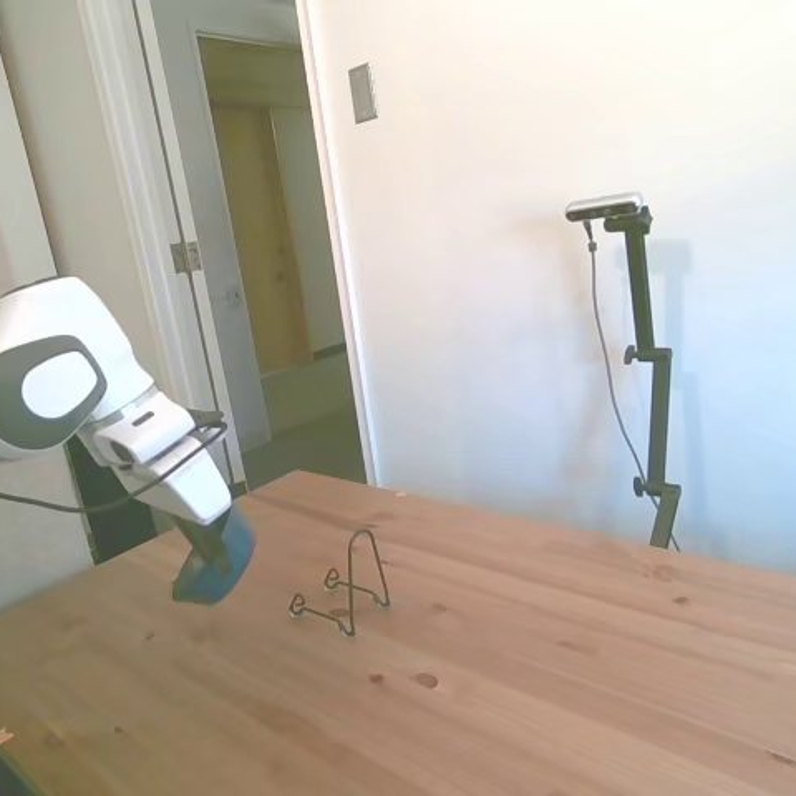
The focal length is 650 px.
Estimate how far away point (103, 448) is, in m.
0.607
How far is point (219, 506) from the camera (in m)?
0.610
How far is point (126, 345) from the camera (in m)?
0.621
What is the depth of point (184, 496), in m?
0.590
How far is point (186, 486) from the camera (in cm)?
59.1
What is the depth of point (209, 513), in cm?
60.3
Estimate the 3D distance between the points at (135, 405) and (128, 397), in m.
0.010
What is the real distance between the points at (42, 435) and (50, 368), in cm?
5.5
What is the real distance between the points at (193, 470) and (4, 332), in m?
0.193
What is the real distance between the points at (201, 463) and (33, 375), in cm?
15.7
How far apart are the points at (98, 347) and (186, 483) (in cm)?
14.7
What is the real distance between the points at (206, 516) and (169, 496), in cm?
5.2
